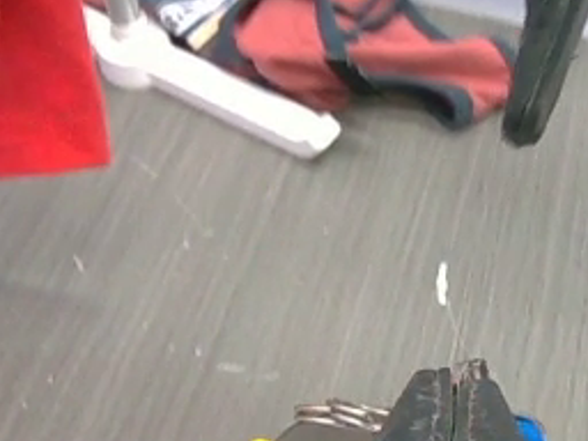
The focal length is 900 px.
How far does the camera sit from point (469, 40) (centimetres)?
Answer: Somewhere near 69 cm.
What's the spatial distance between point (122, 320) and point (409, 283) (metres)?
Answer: It's about 0.19 m.
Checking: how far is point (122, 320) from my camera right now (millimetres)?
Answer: It's about 611 mm away.
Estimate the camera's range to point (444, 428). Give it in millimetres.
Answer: The depth is 113 mm.
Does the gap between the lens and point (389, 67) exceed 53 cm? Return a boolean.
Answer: true
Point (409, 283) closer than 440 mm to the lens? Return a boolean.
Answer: false
